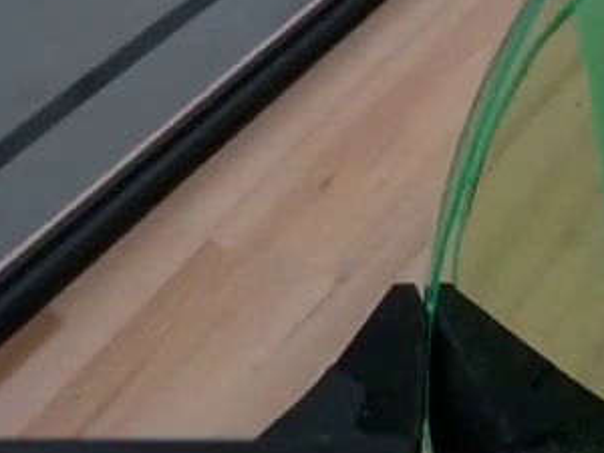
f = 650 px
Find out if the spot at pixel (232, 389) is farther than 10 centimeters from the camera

yep

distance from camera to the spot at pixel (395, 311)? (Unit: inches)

3.7 inches

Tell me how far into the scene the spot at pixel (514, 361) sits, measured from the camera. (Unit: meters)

0.075 meters

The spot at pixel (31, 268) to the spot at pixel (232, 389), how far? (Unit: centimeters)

11.9 centimeters

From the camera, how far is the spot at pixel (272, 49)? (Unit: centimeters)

39.0 centimeters

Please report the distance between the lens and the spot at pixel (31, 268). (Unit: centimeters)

33.5 centimeters

